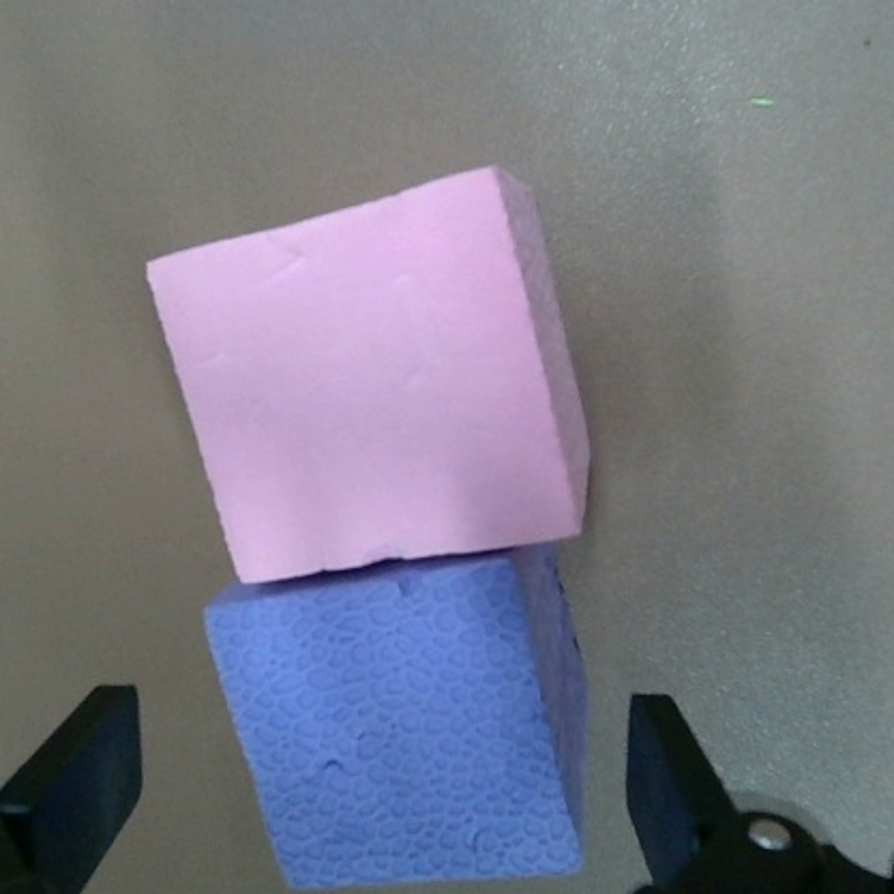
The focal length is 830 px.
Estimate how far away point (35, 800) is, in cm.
11.5
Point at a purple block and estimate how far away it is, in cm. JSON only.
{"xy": [410, 699], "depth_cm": 14.6}
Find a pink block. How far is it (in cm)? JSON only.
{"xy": [371, 356], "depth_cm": 13.4}
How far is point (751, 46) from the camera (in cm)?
16.8
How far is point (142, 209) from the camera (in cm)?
20.2
